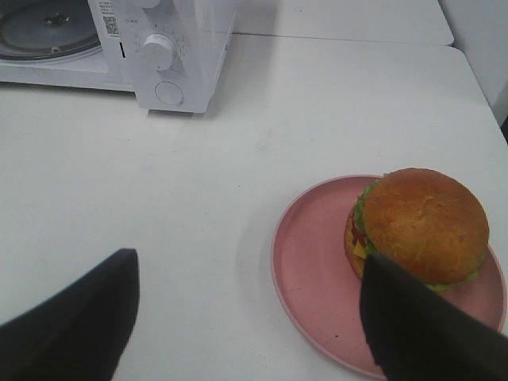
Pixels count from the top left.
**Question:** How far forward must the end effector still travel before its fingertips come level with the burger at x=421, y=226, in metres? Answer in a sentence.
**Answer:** Moving straight along its axis, the tool tip reaches the level of the burger at x=421, y=226 after 0.158 m.

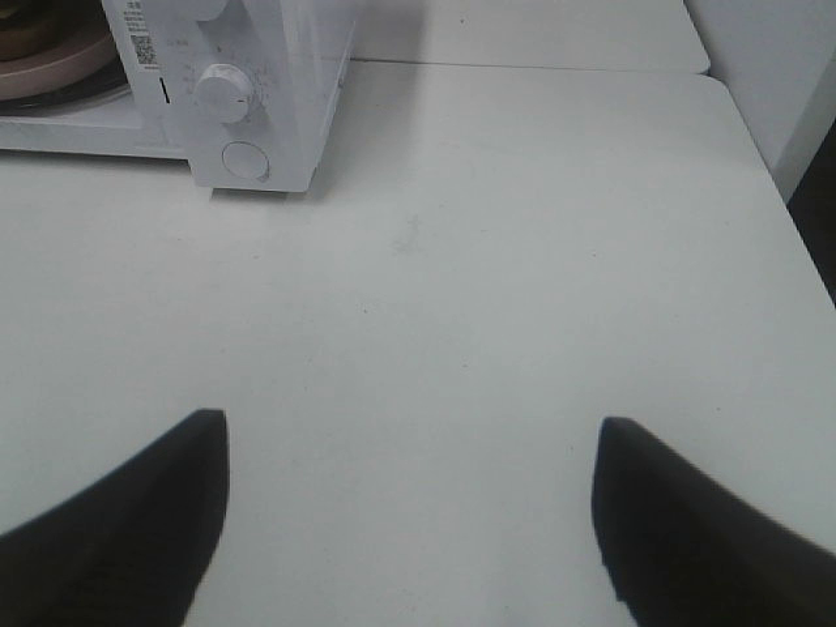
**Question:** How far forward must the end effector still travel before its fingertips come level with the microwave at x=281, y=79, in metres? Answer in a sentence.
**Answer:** Moving straight along its axis, the tool tip reaches the level of the microwave at x=281, y=79 after 0.373 m.

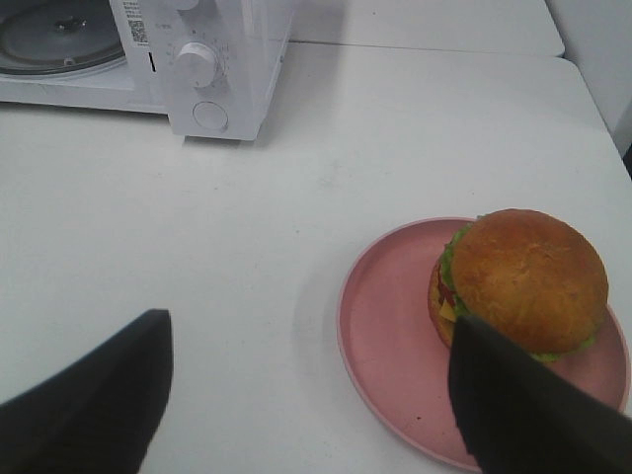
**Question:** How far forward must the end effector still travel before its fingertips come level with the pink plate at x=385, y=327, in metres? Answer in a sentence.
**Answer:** Moving straight along its axis, the tool tip reaches the level of the pink plate at x=385, y=327 after 0.237 m.

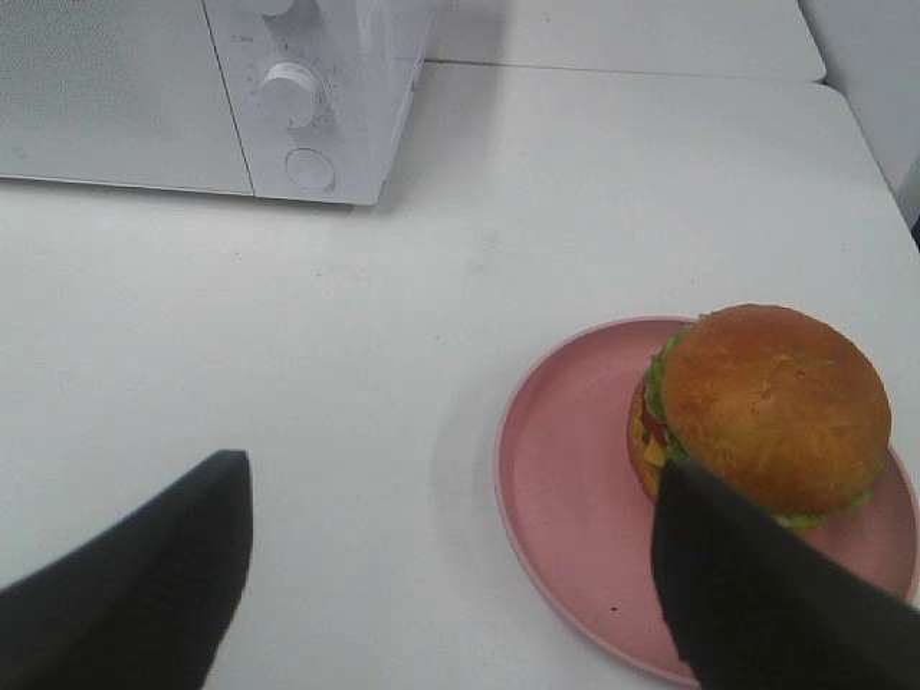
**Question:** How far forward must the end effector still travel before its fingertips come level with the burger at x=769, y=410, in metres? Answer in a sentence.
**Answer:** Moving straight along its axis, the tool tip reaches the level of the burger at x=769, y=410 after 0.158 m.

